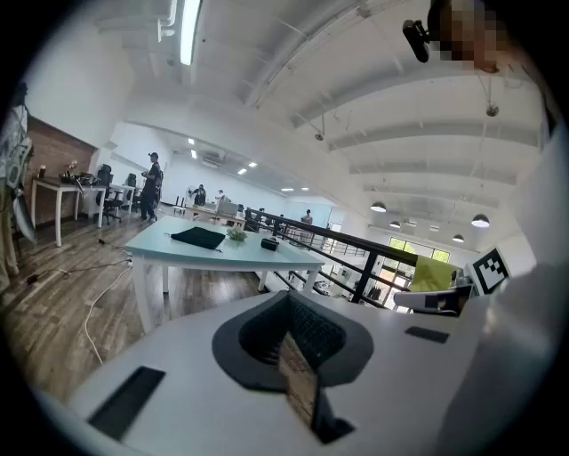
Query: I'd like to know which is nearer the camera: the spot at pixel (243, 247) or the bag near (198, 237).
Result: bag near (198, 237)
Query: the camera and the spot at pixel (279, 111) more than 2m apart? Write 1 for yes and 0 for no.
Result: 1
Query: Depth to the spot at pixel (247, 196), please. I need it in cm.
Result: 610.7
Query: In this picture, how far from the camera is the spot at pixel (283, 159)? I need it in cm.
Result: 334.4
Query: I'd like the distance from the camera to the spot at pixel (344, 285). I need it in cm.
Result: 100.2
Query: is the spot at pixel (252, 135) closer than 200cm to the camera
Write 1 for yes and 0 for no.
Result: 0
